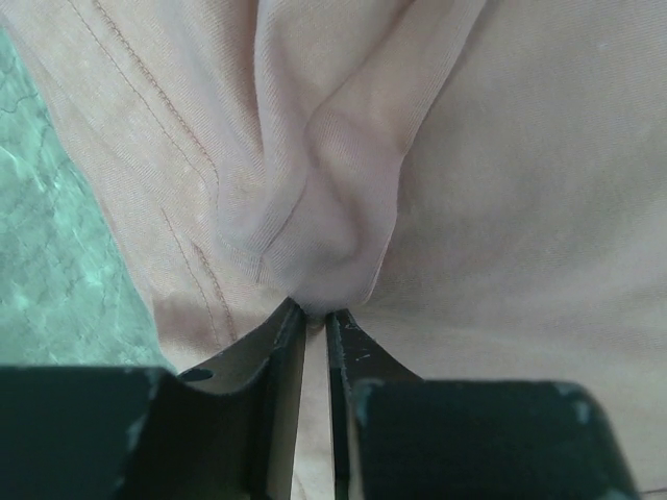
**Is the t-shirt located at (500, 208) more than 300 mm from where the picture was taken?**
nope

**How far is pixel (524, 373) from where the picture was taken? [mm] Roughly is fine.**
about 156 mm

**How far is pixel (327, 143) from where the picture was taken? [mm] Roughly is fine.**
about 118 mm

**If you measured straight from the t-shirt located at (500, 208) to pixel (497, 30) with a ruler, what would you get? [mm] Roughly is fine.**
about 53 mm

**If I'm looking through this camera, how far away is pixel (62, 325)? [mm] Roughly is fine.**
about 169 mm

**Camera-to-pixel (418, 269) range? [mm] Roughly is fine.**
about 144 mm

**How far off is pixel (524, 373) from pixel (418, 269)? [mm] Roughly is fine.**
about 61 mm

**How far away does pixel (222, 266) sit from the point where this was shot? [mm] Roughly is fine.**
about 149 mm

